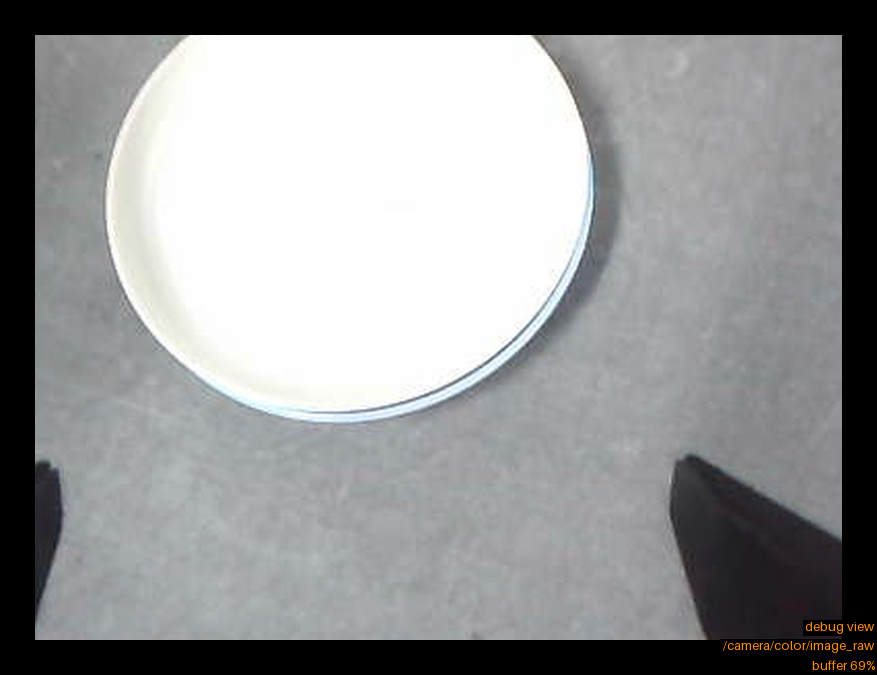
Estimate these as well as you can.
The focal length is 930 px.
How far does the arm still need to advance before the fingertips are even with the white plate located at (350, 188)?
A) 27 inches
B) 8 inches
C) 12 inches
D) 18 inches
C

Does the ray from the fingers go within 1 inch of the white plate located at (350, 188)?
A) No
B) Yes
A

